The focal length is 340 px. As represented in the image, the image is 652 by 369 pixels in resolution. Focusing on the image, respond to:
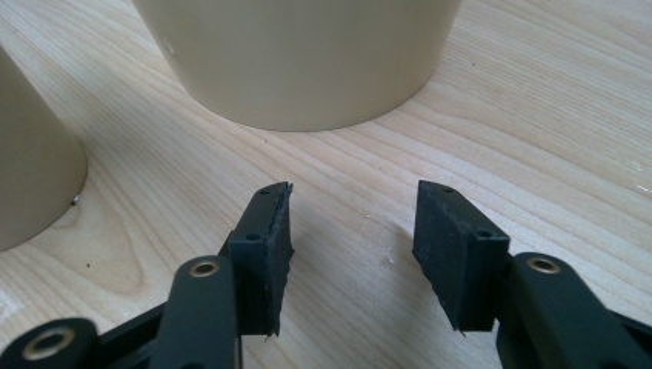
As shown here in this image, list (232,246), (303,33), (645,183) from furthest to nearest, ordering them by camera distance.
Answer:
(645,183) → (303,33) → (232,246)

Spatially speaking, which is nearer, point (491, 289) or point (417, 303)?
point (491, 289)

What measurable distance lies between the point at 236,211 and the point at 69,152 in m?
0.06

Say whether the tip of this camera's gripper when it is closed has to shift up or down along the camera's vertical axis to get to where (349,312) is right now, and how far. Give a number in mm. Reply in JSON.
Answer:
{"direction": "down", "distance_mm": 32}

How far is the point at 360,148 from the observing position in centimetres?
13.3

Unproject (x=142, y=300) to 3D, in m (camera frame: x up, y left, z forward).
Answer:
(-0.036, 0.056, 0.102)

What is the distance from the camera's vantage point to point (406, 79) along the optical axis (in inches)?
5.22

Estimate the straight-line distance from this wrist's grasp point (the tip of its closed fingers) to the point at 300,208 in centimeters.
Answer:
1.9

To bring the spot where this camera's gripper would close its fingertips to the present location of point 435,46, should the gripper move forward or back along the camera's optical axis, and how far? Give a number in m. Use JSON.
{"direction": "forward", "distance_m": 0.021}

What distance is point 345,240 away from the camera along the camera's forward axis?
0.11 m

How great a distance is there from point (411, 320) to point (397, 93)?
0.09m

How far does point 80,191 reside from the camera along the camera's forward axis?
12.2cm

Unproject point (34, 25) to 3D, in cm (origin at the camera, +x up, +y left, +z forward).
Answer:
(8.5, 15.5, 17.7)

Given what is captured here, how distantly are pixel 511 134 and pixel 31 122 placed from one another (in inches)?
6.68

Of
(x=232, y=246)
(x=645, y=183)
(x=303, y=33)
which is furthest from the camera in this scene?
(x=645, y=183)

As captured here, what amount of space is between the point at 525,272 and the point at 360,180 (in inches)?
2.75

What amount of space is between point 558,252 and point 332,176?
0.08 meters

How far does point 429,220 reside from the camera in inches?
3.32

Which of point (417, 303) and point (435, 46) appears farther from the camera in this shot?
point (435, 46)

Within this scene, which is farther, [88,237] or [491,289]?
[88,237]

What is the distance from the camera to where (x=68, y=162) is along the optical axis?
0.385 ft

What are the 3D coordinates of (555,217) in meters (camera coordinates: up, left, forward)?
(-0.012, -0.081, 0.117)

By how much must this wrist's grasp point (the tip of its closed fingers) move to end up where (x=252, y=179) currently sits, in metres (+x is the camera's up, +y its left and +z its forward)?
(0.008, 0.036, 0.013)

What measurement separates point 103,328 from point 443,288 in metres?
0.10

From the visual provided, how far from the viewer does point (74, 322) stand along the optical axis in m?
0.05

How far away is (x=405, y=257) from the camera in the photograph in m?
0.11

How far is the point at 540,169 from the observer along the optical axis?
0.418ft
